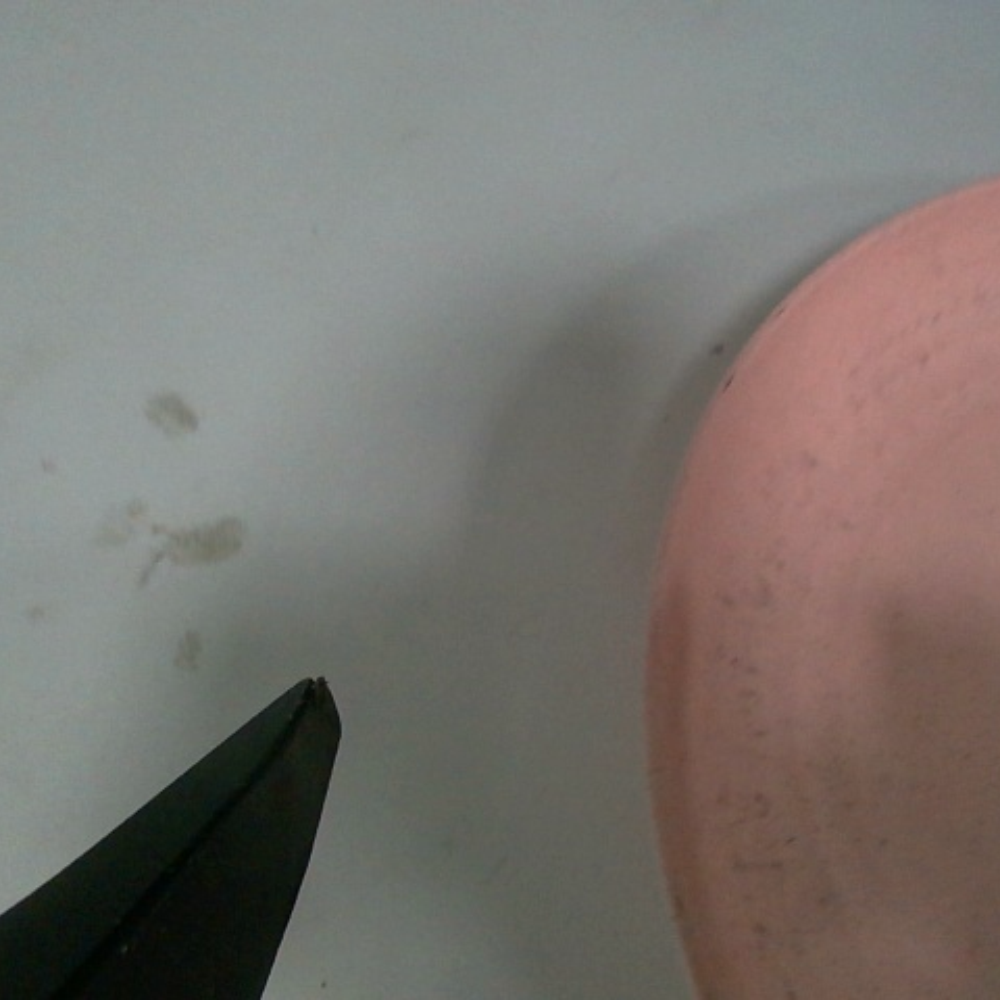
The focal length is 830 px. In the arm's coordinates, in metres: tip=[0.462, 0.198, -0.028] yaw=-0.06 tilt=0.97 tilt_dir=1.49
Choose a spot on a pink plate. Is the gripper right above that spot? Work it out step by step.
Pink plate: at (965, 484)
Where the gripper would land: (627, 741)
Gap right in the picture ≈ 0.072 m
Gap up in the picture ≈ 0.055 m
Picture right, in the arm's axes = (cos(yaw), sin(yaw)) = (cos(-0.06), sin(-0.06)) = (0.998, -0.060)
Picture up, in the arm's axes = (-sin(yaw), cos(yaw)) = (0.060, 0.998)
Move = gap right × picture right + gap up × picture up = 0.072 × (0.998, -0.060) + 0.055 × (0.060, 0.998) = (0.075, 0.051) m
New position = tip + move = (0.462, 0.198) + (0.075, 0.051) = (0.537, 0.249) m
Distance to move = √(0.075² + 0.051²) = 0.091 m
Lined up (within 0.02 m)? 0.091 ≥ 0.02, so no
